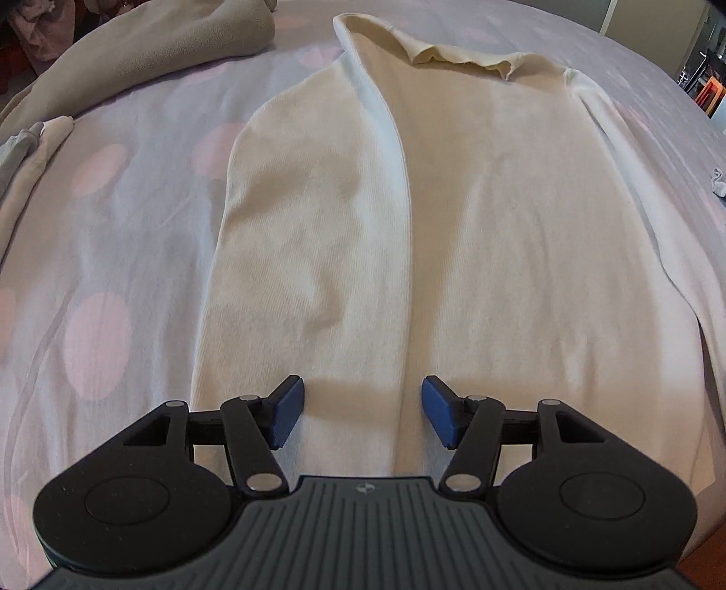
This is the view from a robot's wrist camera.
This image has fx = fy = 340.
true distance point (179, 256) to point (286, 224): 8 centimetres
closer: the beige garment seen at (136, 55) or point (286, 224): point (286, 224)
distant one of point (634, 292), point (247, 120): point (247, 120)
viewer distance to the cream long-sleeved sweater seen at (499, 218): 23 centimetres
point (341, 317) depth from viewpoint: 19 centimetres
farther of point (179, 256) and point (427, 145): point (427, 145)
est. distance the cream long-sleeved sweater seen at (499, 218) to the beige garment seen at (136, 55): 47 centimetres
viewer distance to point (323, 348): 18 centimetres
